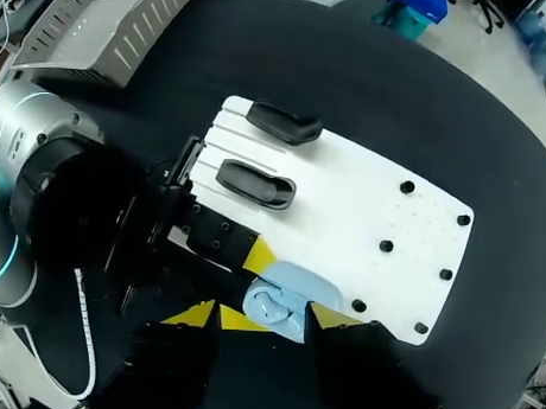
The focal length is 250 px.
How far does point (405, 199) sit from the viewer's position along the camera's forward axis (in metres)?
0.220

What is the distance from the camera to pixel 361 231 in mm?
219

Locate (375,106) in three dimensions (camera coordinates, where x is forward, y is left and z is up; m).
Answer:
(0.241, -0.112, 0.107)

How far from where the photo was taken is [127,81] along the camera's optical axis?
0.260 m

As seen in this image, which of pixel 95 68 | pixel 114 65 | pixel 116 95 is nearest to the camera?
pixel 95 68

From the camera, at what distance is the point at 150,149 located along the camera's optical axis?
0.812 feet

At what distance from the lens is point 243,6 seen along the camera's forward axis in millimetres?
268

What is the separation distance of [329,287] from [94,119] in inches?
13.39

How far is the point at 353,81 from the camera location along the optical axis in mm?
245

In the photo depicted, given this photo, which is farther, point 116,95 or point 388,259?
point 116,95

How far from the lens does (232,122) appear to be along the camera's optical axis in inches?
9.33

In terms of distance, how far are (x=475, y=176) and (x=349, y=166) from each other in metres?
0.170

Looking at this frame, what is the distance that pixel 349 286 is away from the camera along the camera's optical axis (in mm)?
214

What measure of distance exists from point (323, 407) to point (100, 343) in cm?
28.5

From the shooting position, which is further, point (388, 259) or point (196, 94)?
point (196, 94)

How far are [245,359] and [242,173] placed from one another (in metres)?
0.185

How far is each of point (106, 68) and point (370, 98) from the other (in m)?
0.301

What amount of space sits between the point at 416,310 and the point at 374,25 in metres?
0.352

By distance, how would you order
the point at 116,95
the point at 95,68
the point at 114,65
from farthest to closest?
the point at 116,95 > the point at 114,65 > the point at 95,68

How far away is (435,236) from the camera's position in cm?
21.4

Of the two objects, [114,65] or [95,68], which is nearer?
[95,68]

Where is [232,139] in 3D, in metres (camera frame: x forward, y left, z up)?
(0.235, 0.039, 0.064)

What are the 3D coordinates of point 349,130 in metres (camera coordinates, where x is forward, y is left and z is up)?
(0.239, -0.078, 0.075)
